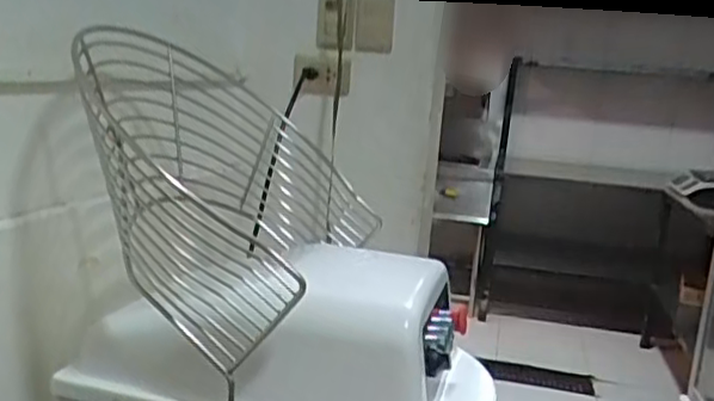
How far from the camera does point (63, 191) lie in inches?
39.45

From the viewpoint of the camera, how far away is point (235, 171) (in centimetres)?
106.2

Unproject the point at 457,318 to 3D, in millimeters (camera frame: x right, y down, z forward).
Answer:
(140, 163, 1010)

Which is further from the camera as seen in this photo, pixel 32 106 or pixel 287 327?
pixel 32 106

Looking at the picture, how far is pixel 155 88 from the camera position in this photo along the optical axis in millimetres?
904

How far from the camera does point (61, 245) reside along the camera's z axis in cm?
96.3

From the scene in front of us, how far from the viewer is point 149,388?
2.769ft

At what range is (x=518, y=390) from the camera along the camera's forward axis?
2730 millimetres

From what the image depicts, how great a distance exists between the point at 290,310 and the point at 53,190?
16.88 inches

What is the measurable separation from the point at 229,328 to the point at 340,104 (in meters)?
1.03

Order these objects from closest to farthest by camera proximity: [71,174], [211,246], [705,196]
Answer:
[211,246] < [71,174] < [705,196]

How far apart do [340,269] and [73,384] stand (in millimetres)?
367

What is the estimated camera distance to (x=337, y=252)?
100.7cm

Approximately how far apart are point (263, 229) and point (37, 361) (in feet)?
1.18

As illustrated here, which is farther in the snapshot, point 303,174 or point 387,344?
point 303,174

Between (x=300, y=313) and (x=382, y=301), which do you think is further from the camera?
(x=382, y=301)

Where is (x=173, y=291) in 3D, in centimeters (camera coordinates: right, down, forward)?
(-19.6, 9.8, 78.1)

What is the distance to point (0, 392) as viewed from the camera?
2.951 ft

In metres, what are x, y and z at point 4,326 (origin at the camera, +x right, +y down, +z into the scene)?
(-0.432, 0.154, 0.892)

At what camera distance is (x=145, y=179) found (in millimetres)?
725

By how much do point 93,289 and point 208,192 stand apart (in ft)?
0.71

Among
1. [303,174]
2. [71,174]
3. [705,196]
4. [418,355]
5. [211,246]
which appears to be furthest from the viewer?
[705,196]

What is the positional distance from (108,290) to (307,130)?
91.4 centimetres
